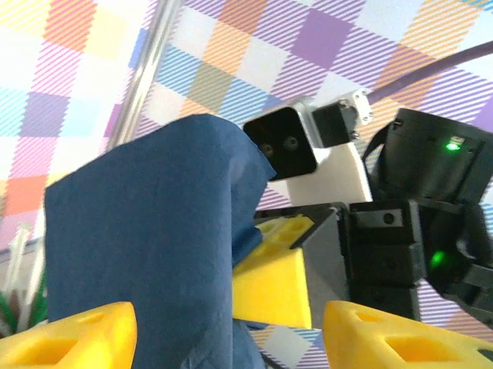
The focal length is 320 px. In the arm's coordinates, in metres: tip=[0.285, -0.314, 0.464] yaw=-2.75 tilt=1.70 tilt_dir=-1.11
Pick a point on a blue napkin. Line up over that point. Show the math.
Blue napkin: pixel (150, 224)
Spot straight below the gripper: (210, 353)
Offset right in the image: about -0.032 m
Offset up in the image: about 0.024 m
Image right, in the arm's axes = (cos(yaw), sin(yaw)) = (cos(-2.75), sin(-2.75)) = (-0.924, -0.382)
Image up, in the arm's axes = (-sin(yaw), cos(yaw)) = (0.382, -0.924)
Move = offset right * image right + offset up * image up = -0.032 * (-0.924, -0.382) + 0.024 * (0.382, -0.924) = (0.039, -0.010) m
New position = tip + move = (0.285, -0.314) + (0.039, -0.010) = (0.324, -0.324) m
Distance to move = sqrt(0.039^2 + (-0.010)^2) = 0.040 m
Lined up already (within 0.02 m)? 0.040 >= 0.02, so no
